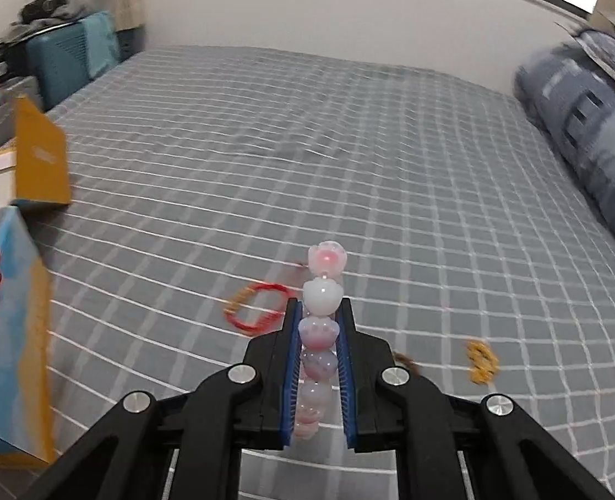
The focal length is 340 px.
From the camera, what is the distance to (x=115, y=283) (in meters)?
0.349

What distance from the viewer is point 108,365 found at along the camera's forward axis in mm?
275

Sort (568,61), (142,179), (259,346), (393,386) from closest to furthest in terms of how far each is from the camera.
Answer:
(393,386), (259,346), (142,179), (568,61)

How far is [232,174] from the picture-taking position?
1.830ft

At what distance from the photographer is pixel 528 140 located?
77.1 cm

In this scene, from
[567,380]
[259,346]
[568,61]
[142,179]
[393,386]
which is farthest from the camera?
[568,61]

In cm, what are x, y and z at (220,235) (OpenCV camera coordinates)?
(-11.4, -1.8, 43.4)

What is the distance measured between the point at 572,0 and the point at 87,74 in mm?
1807

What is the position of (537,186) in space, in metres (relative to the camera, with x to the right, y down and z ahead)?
(0.515, -0.135, 0.624)

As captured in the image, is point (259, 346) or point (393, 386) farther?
point (259, 346)

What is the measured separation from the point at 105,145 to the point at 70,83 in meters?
0.542

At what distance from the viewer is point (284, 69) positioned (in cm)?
94.8

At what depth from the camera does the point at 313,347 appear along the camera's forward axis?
0.109m

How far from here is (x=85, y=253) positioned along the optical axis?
0.377 metres

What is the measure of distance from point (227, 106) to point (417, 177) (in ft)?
1.644

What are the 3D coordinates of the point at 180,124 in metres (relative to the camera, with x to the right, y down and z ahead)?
(-0.294, -0.284, 0.703)

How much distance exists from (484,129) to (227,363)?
85.1 centimetres

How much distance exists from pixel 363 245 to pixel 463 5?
3.159 feet

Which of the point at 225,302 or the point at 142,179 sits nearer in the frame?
the point at 225,302

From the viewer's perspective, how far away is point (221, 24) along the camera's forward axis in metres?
1.007

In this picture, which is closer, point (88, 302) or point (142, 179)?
point (88, 302)

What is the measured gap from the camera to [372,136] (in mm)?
711

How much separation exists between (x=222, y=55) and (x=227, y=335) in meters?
1.029
